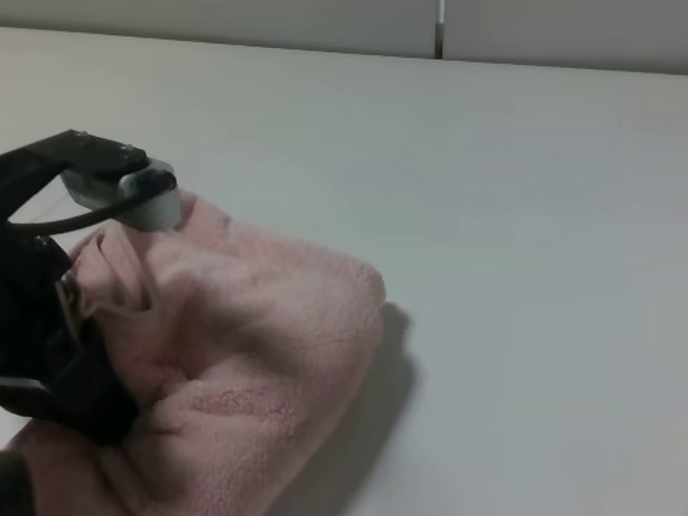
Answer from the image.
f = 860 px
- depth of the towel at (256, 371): 40 cm
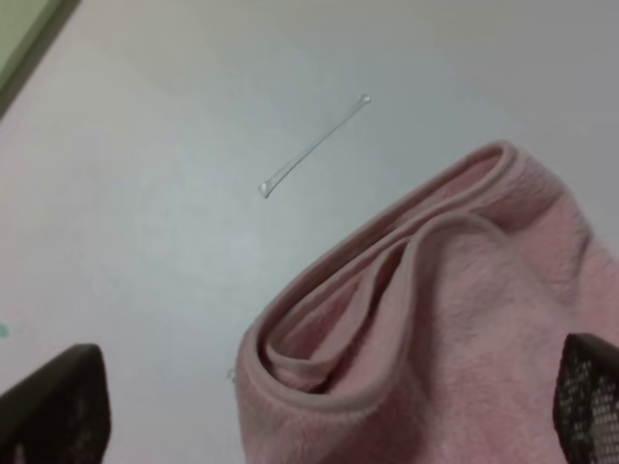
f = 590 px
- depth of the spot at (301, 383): 22 cm
